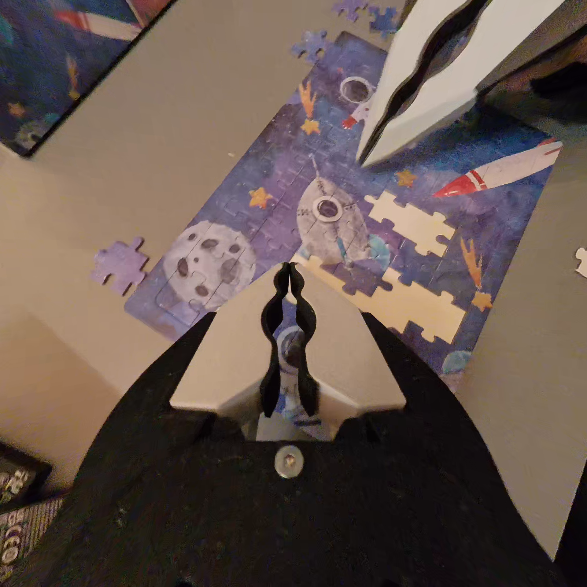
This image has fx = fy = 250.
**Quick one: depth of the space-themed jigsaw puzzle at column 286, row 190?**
About 18.7 centimetres

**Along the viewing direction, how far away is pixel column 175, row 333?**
About 16.1 centimetres

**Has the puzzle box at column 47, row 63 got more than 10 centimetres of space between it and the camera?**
Yes

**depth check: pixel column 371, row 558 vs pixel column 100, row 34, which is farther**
Pixel column 100, row 34

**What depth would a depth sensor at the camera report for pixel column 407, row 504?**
About 4.4 centimetres

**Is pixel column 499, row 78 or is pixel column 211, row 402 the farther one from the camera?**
Pixel column 499, row 78

